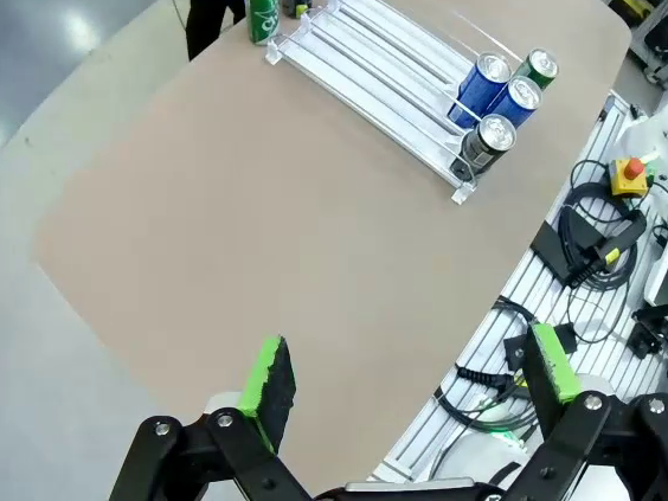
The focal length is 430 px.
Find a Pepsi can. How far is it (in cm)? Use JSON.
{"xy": [519, 101], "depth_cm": 52.5}
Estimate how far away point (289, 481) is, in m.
0.08
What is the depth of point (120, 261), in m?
0.51
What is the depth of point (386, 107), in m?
0.64
